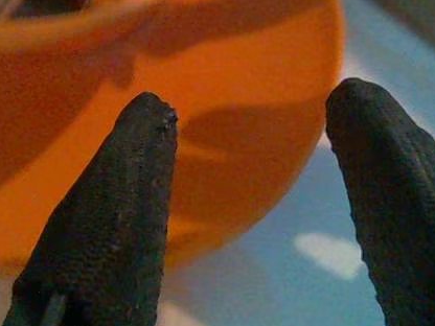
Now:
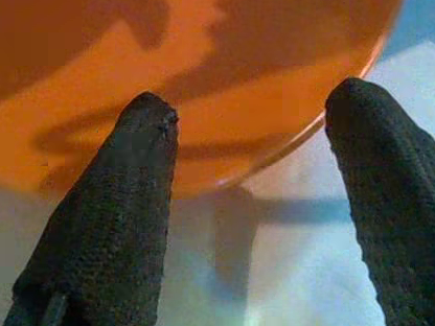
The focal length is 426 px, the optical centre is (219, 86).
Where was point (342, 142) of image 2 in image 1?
on the gripper
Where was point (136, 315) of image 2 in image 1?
on the gripper
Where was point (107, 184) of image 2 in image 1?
on the gripper
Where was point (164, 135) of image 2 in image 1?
on the gripper
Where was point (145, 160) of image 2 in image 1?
on the gripper
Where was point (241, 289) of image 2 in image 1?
out of view
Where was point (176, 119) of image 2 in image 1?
on the gripper
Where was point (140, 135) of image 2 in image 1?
on the gripper
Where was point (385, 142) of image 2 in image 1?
on the gripper
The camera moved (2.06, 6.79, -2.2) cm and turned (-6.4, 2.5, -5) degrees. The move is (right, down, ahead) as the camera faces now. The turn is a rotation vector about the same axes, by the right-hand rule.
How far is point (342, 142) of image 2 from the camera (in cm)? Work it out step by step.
In image 1: it moves with the camera, so can't triangulate
Estimated depth ≈ 9.4 cm
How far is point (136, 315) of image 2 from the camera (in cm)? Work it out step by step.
In image 1: it moves with the camera, so can't triangulate
Estimated depth ≈ 6.5 cm
